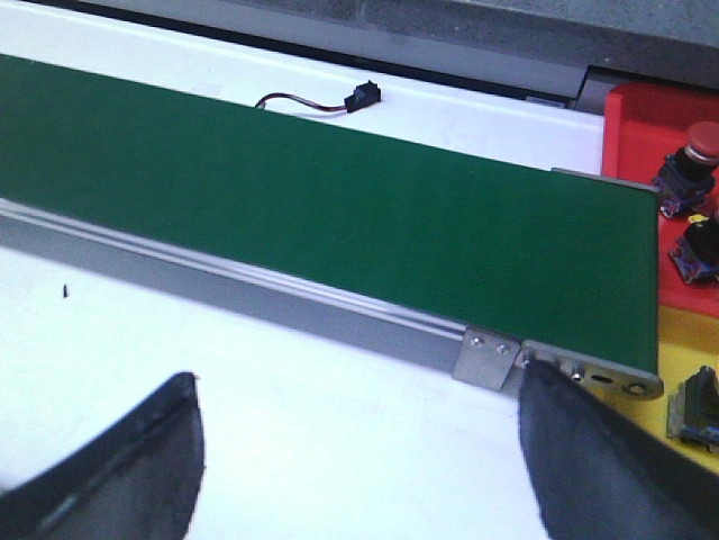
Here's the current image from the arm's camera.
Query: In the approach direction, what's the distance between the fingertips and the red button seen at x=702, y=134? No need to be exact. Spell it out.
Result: thirty-three centimetres
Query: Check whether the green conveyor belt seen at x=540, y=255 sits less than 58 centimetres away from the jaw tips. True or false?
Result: true
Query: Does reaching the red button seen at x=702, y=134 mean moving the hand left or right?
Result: right
